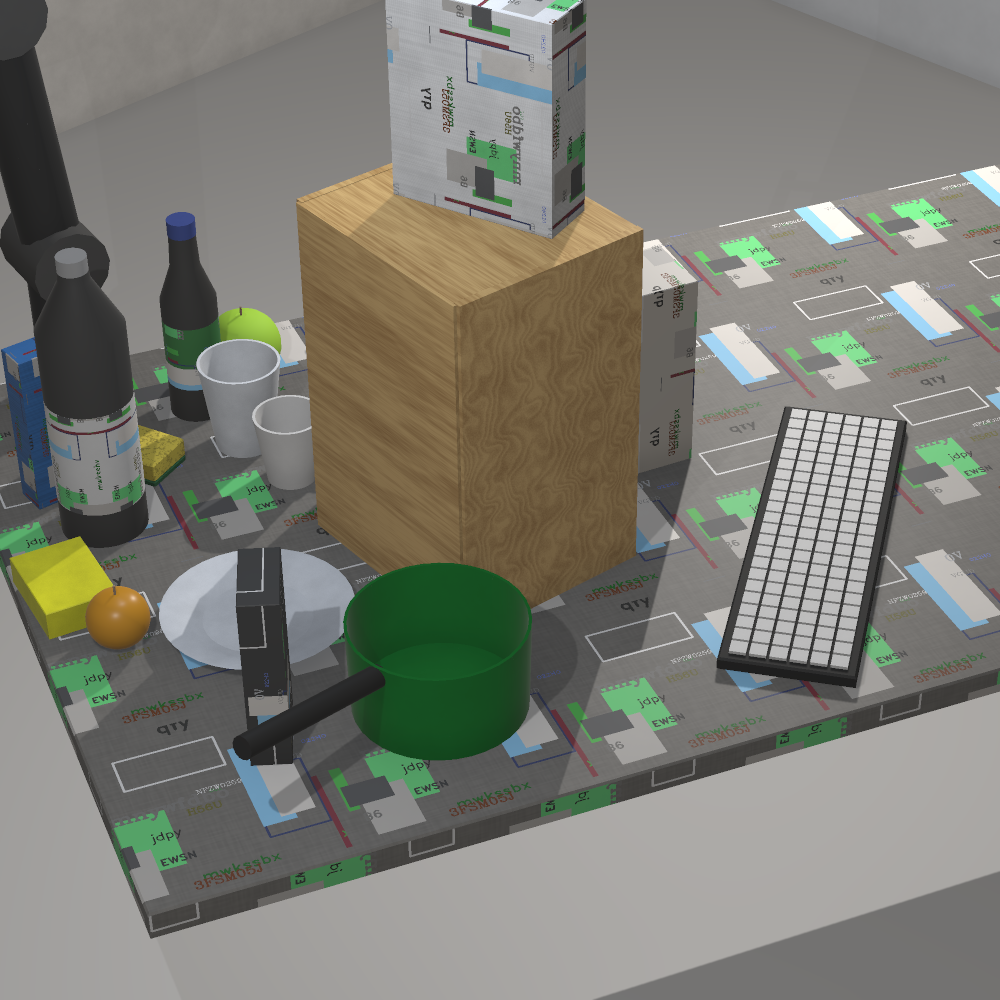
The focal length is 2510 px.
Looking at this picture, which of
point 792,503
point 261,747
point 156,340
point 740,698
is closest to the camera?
point 261,747

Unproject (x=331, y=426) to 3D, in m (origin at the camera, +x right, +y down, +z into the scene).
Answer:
(-0.163, -0.071, 2.431)

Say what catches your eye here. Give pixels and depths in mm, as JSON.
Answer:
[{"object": "box", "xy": [59, 584], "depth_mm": 2410}]

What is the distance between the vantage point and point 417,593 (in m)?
2.34

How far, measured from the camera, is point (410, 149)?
2289 mm

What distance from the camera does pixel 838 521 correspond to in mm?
2505

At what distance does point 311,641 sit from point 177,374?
428 millimetres

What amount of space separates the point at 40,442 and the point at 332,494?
0.30 m

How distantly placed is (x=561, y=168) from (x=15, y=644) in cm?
187.0

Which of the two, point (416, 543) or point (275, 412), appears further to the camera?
point (275, 412)

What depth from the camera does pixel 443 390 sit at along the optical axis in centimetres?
223.4

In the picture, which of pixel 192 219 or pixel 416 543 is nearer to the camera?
pixel 416 543

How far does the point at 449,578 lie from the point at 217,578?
257 mm

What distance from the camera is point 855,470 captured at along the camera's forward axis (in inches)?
101.22

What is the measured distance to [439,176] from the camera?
2.29 metres

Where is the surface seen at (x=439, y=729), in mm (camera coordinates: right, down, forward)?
(-54, 203, 2222)

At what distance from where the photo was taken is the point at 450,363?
220.6cm

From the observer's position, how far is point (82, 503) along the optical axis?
2478 millimetres
